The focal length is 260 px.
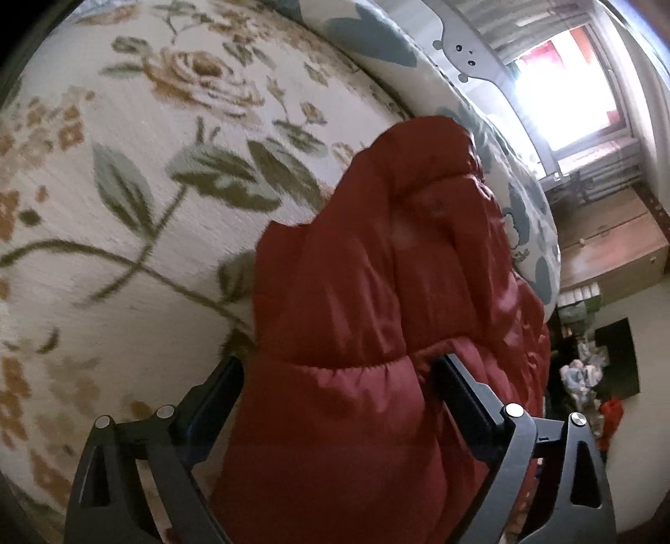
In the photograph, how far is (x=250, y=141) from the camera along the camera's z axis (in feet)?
0.591

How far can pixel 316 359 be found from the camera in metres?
0.099

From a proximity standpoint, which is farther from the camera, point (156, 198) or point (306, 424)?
point (156, 198)

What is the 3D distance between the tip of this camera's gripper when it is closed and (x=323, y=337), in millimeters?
35

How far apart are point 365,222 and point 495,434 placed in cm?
10.4

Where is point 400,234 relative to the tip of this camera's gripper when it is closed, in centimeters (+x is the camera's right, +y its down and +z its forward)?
(3.3, -6.2, 0.4)

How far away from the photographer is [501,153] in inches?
24.12

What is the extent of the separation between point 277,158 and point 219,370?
0.171 meters

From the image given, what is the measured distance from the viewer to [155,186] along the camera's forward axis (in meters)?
0.120

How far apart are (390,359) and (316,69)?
0.424 meters

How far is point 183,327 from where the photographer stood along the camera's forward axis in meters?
0.116

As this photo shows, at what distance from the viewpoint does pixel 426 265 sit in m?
0.131

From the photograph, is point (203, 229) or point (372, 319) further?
point (203, 229)

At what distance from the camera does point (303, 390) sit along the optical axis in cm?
9.3

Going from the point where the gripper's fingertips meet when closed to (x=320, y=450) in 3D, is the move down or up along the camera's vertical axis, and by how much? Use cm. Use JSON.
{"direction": "down", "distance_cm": 2.5}

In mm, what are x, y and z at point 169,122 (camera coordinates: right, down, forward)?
(-122, -119, 133)

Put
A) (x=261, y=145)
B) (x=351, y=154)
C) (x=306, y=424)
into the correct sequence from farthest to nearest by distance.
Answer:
(x=351, y=154) > (x=261, y=145) > (x=306, y=424)

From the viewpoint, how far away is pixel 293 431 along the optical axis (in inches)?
3.42

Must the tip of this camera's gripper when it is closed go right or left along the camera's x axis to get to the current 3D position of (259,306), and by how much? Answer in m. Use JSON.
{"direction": "left", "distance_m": 0.039}

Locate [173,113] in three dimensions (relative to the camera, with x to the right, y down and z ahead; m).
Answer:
(-0.124, -0.132, 0.136)

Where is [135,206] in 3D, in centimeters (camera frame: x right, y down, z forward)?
(-11.4, -4.6, 11.0)

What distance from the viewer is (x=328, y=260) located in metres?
0.111

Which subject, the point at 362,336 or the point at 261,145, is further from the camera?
the point at 261,145

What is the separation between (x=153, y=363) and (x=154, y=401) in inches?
0.72

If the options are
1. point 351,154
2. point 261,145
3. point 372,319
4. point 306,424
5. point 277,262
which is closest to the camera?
point 306,424

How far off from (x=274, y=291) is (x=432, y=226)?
93 millimetres

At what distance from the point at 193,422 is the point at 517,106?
159.5 centimetres
